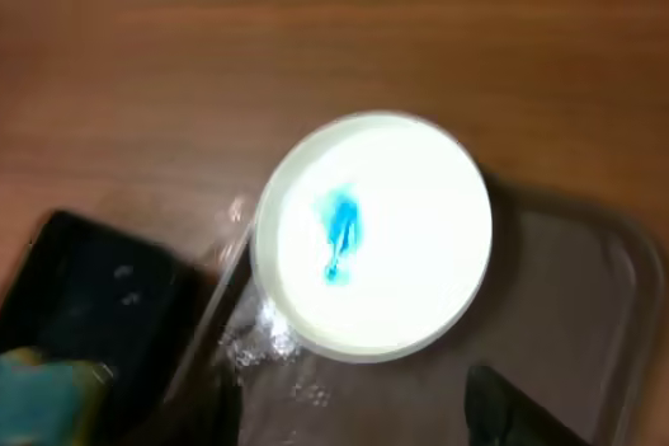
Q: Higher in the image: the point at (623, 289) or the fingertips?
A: the point at (623, 289)
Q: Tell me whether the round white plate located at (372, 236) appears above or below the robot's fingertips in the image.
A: above
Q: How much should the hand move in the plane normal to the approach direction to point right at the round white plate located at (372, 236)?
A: right by 14 mm / down by 75 mm
